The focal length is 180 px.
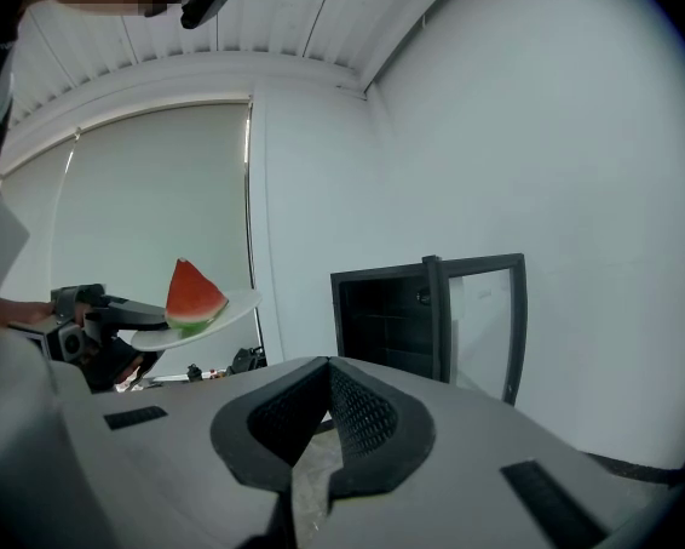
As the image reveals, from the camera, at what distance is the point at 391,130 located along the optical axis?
1185mm

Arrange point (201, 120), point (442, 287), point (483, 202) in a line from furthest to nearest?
point (201, 120) → point (483, 202) → point (442, 287)

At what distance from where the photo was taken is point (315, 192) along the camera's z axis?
3.527ft

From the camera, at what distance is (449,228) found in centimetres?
98.7

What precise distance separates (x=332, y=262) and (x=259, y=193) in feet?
1.945

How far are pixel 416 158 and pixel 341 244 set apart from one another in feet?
2.570

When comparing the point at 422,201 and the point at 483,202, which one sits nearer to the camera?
the point at 483,202

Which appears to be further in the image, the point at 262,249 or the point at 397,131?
the point at 397,131

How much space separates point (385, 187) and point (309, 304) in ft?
3.358

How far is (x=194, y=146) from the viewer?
2.990 ft

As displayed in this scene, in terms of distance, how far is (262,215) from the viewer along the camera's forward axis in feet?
3.081

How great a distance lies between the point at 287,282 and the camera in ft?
3.223

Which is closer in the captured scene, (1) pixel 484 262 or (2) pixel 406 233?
(1) pixel 484 262

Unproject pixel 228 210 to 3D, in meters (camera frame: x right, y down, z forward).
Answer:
(-0.749, -0.424, 1.034)

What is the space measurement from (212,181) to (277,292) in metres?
0.904

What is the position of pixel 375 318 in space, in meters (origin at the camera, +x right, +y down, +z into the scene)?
(0.153, 0.199, 0.824)

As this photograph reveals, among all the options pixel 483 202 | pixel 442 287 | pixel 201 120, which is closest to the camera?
pixel 442 287

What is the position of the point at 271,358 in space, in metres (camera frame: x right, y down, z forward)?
(-0.387, 0.468, 0.922)

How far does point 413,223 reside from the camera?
118.8cm

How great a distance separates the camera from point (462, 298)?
0.447 meters

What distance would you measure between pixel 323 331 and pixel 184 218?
45.51 inches

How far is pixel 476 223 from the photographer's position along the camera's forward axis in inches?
33.46

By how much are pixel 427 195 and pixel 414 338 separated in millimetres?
869
